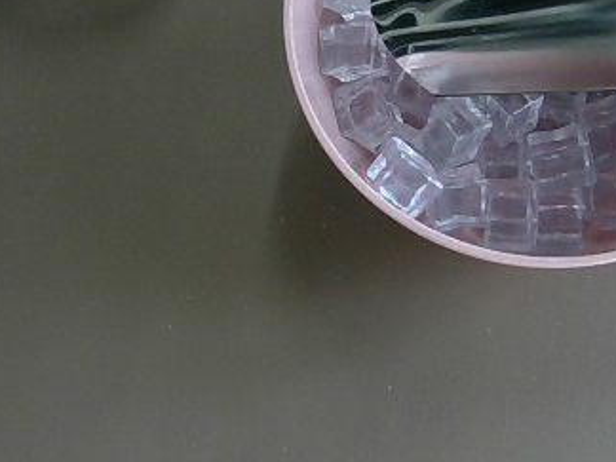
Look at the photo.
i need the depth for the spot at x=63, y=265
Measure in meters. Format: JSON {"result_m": 0.426}
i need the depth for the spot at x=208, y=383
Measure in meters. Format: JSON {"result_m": 0.404}
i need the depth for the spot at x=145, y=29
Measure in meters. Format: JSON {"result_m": 0.449}
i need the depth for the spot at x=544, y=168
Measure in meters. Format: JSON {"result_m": 0.351}
